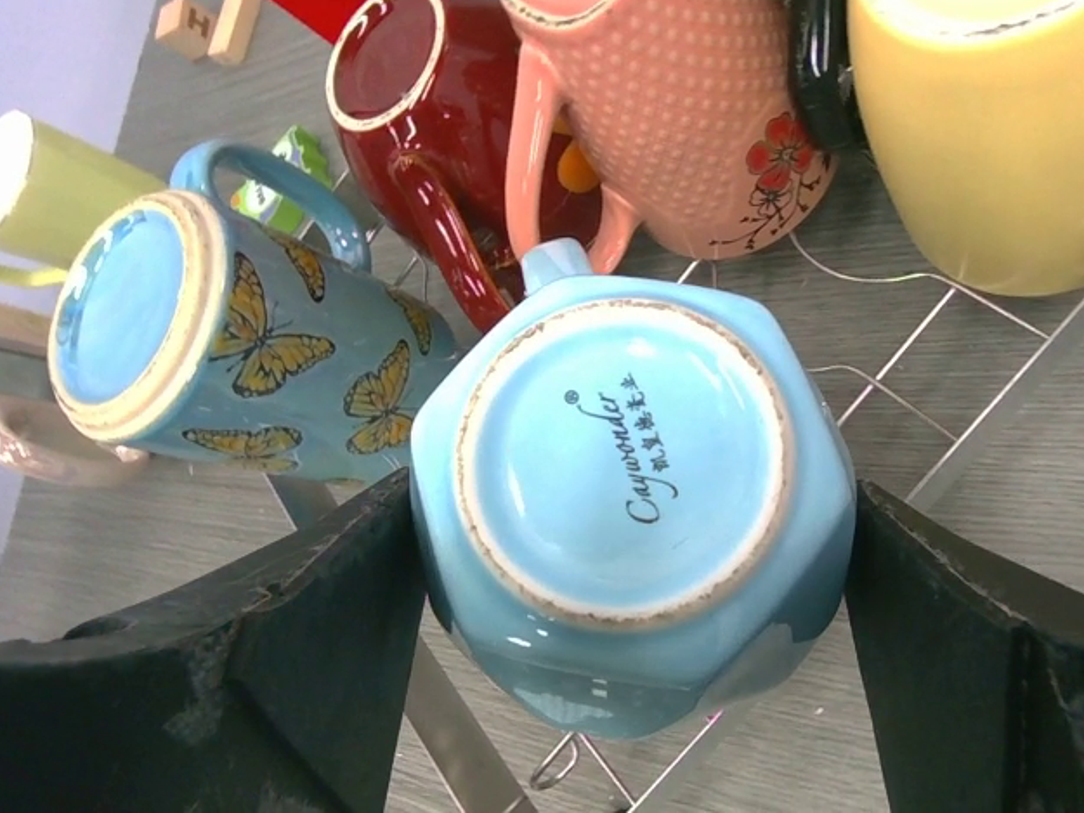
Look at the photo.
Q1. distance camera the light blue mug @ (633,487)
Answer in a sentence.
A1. In camera coordinates, the light blue mug @ (633,487) has a depth of 10.2cm.

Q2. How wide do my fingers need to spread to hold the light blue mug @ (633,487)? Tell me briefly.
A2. For the light blue mug @ (633,487), the width is 6.8cm.

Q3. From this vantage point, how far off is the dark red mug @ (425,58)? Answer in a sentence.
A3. The picture puts the dark red mug @ (425,58) at a depth of 24.2cm.

